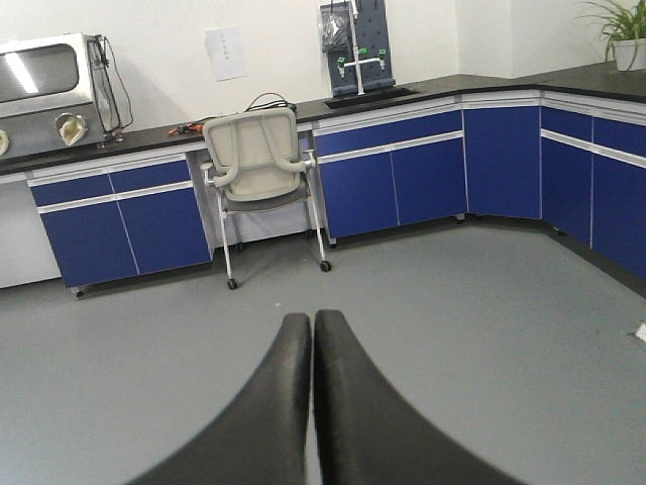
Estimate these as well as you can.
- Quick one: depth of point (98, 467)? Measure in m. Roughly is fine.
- It's 1.5 metres away.
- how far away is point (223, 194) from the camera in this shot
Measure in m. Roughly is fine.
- Estimated at 2.5 metres.
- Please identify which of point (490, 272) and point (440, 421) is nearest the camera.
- Point (440, 421) is nearer the lens.
